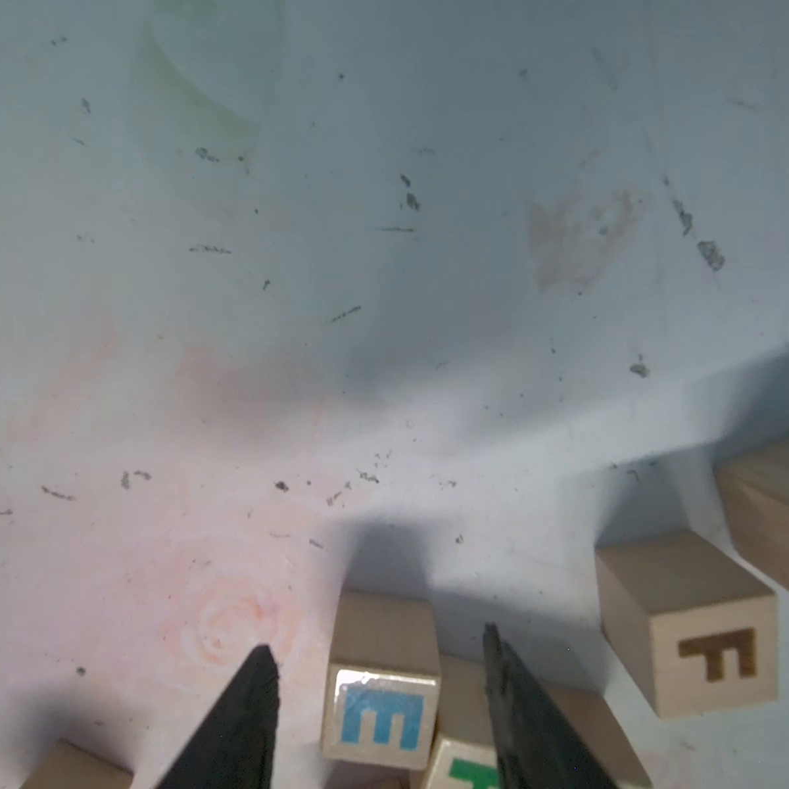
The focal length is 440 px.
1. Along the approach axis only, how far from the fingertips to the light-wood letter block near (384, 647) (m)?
0.018 m in the pointing direction.
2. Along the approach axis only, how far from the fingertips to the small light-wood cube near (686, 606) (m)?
0.015 m in the pointing direction.
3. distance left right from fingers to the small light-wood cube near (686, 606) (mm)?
That's 78 mm right.
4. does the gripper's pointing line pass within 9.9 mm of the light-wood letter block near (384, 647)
no
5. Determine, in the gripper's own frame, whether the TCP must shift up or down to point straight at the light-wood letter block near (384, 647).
The gripper should go down.
